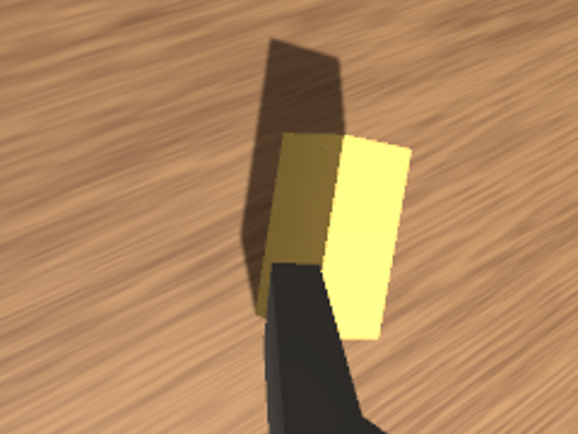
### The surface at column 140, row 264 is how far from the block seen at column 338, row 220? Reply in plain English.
From the block seen at column 338, row 220 to the surface at column 140, row 264 it is 53mm.

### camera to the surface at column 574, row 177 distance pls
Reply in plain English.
The distance from the camera to the surface at column 574, row 177 is 289mm.

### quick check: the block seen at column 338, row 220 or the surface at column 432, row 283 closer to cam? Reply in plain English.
In the comparison between the block seen at column 338, row 220 and the surface at column 432, row 283, the closer to the camera is the block seen at column 338, row 220.

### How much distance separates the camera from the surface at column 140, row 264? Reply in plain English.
The distance from the camera to the surface at column 140, row 264 is 175mm.

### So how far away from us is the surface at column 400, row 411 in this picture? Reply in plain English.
The camera is separated from the surface at column 400, row 411 by 245mm.

